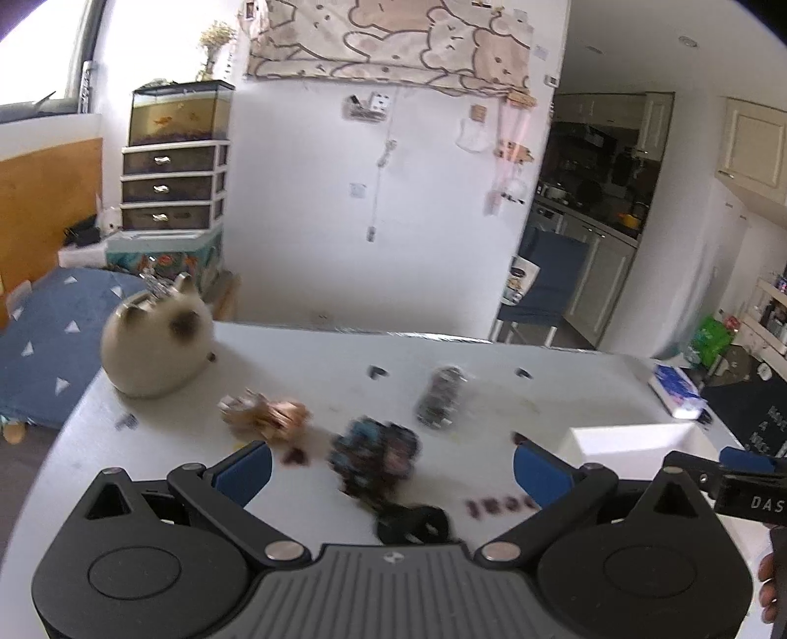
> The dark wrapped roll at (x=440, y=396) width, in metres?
0.048 metres
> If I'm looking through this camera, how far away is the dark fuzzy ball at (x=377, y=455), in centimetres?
34.8 centimetres
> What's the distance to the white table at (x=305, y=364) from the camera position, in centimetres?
52.6 centimetres
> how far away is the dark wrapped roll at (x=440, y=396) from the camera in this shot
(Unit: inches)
19.5 inches
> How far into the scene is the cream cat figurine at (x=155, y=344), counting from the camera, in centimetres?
37.9 centimetres
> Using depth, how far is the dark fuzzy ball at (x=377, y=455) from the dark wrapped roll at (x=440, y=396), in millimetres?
173 millimetres
